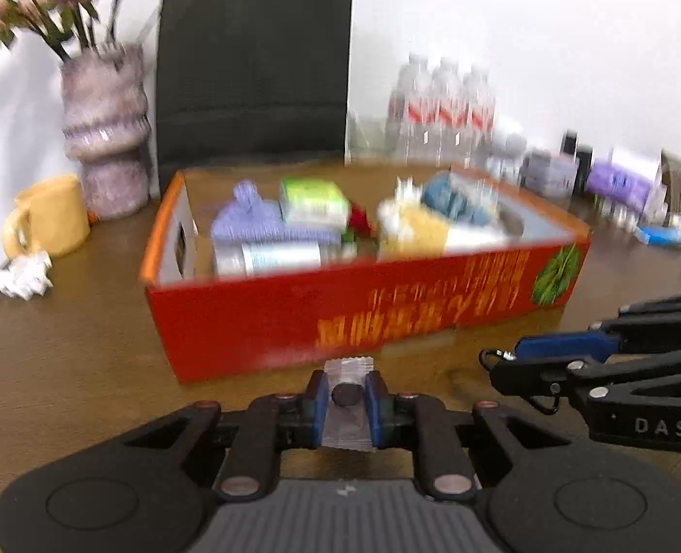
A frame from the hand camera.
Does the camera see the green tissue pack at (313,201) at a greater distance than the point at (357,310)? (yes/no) yes
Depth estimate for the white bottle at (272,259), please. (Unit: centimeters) 25 cm
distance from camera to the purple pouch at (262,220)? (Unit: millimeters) 272 mm
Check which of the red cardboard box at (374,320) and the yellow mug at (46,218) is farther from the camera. the yellow mug
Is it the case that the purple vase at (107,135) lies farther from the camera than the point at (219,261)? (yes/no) yes
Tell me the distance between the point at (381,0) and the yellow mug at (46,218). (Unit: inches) 23 in
